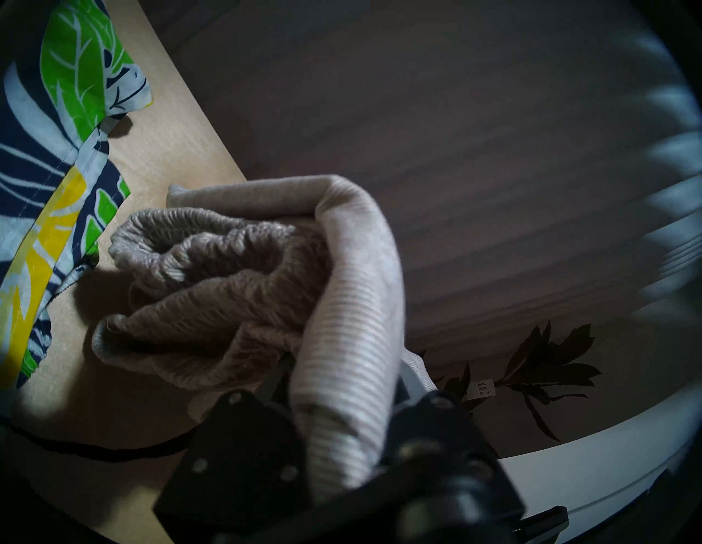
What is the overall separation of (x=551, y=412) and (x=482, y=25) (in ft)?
4.821

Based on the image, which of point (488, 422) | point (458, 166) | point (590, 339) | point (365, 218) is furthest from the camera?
point (488, 422)

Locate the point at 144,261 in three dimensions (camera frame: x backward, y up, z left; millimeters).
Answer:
(-115, 4, 94)

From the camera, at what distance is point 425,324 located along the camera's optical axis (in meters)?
1.271

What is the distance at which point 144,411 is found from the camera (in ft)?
0.535

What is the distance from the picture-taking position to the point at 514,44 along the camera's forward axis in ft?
1.941

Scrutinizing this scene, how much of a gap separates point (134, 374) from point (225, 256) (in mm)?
138

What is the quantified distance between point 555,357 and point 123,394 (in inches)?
54.45

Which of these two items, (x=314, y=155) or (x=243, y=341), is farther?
(x=314, y=155)

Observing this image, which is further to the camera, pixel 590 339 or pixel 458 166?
pixel 590 339

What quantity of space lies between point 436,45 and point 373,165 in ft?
1.242

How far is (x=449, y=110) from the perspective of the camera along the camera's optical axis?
727 mm

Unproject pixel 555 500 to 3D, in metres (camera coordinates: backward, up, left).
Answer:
(-0.529, -0.629, -0.574)

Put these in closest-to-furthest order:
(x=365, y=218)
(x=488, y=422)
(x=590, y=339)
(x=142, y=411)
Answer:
(x=365, y=218)
(x=142, y=411)
(x=590, y=339)
(x=488, y=422)

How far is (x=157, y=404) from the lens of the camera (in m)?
0.174

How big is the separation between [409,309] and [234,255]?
1174mm

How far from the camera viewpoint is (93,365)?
0.464ft

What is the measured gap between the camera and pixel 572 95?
2.109ft

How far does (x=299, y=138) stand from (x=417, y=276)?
68.3cm

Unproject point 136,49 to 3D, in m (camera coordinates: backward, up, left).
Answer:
(-0.215, 0.239, 0.225)

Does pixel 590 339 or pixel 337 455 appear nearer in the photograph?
pixel 337 455

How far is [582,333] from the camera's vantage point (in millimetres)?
951

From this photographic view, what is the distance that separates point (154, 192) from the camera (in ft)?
0.726
